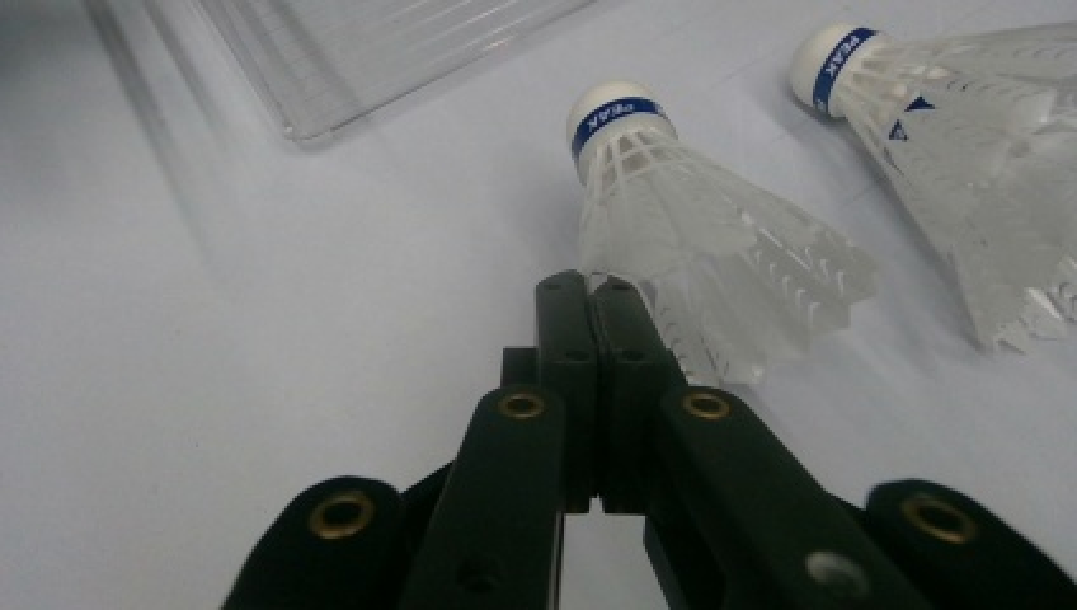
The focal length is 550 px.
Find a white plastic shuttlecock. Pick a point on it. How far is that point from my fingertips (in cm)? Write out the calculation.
Where the fingertips would meet: at (581, 337), depth ≈ 11.2 cm
White plastic shuttlecock: at (750, 275), depth ≈ 12.2 cm
Ahead = object depth - fingertip depth = 12.2 - 11.2 = 1.0 cm
Right of the fingertips ≈ 3.8 cm
Down from the fingertips ≈ -1.3 cm
Total distance = √(ahead² + right² + down²) = √(1.0² + 3.8² + (-1.3)²) = 4.1 cm
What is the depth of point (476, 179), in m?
0.18
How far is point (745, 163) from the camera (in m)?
0.18
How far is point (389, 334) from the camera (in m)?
0.15
